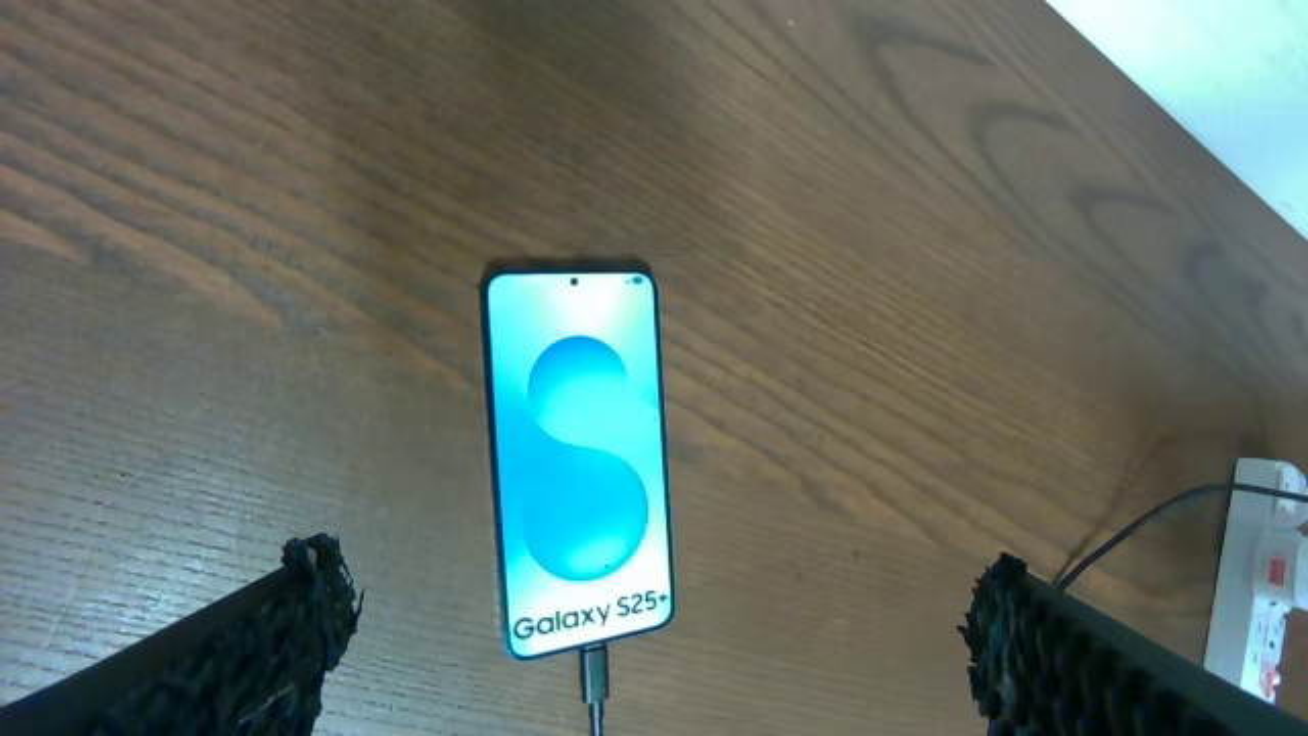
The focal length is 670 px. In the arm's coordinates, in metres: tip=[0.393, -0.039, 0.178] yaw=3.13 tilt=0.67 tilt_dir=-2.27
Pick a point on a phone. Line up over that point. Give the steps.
Phone: at (569, 313)
Where the gripper would land: (442, 470)
Gap right in the image ≈ 0.047 m
Gap up in the image ≈ 0.064 m
Image right, in the arm's axes = (cos(yaw), sin(yaw)) = (cos(3.13), sin(3.13)) = (-1.000, 0.012)
Image up, in the arm's axes = (-sin(yaw), cos(yaw)) = (-0.012, -1.000)
Move = gap right × image right + gap up × image up = 0.047 × (-1.000, 0.012) + 0.064 × (-0.012, -1.000) = (-0.048, -0.063) m
New position = tip + move = (0.393, -0.039) + (-0.048, -0.063) = (0.345, -0.102) m
Length of the move = √((-0.048)² + (-0.063)²) = 0.079 m
Lined up to begin with (within 0.02 m)? 0.079 ≥ 0.02, so no
